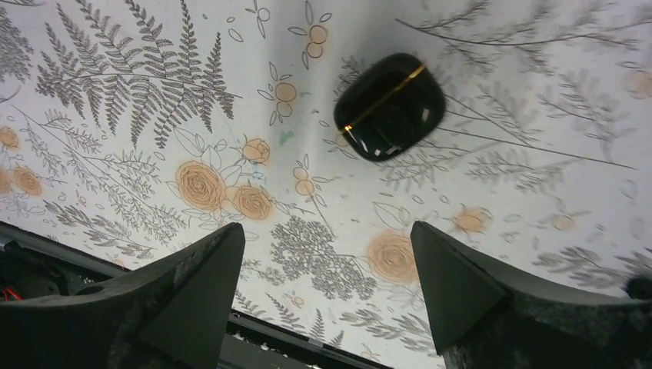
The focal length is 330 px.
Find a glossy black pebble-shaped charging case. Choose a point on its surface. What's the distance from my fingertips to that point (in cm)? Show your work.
Where the fingertips would meet: pixel (327, 229), depth ≈ 14.9 cm
Glossy black pebble-shaped charging case: pixel (390, 105), depth ≈ 15.9 cm
Ahead = object depth - fingertip depth = 15.9 - 14.9 = 1.0 cm
Right of the fingertips ≈ 3.0 cm
Down from the fingertips ≈ -5.8 cm
Distance = √(ahead² + right² + down²) = √(1.0² + 3.0² + (-5.8)²) = 6.6 cm
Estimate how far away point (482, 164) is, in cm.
18.2
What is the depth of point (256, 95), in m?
0.197
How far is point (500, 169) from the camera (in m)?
0.180
